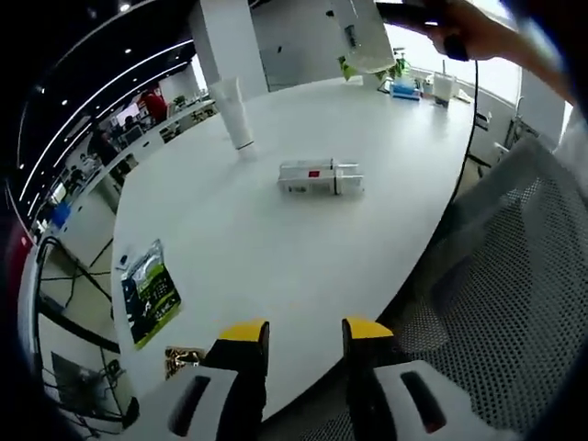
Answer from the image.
- Is the table at [276, 256] less than 10 cm away from where the picture was taken?
- no
- Is the green-and-black sachet at [149, 293] less than 37 cm away from where the picture was taken?
- yes
- Is point [178, 250] less than 50 cm away from where the picture was taken?
- yes
- Is the tube at [234, 115] less than 60 cm away from where the picture was taken?
- yes
- Is the flat white box at [320, 178] less than 10 cm away from where the picture was taken?
- no
- Is point [234, 342] less than 6 cm away from where the picture was taken?
- no
- How far away does point [186, 205] sit from the point where this was shot? No need to be exact. Reply in plain English.
- It's 32 cm away.
